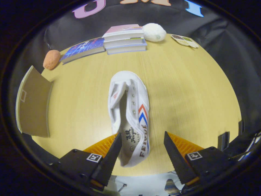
What's the depth to the spot at pixel x=151, y=99? Give it in cm.
It's 23.1 centimetres away.
So is the spot at pixel x=148, y=41 further from the camera than 10 centimetres, would you say?
Yes.
So how far away from us is the spot at pixel x=201, y=103 in this picture? Give it in cm.
20.9 centimetres, roughly.
I want to know how far the spot at pixel x=124, y=47 is from the camera. Give it in cm.
Depth: 30.6 centimetres.
Say how far the spot at pixel x=151, y=99 is from the desk at x=190, y=90. Give it in cm.
Close to 13.5 centimetres.
Which sits in front relative to the camera, the spot at pixel x=156, y=39 or the spot at pixel x=81, y=98?
The closer one is the spot at pixel x=81, y=98.
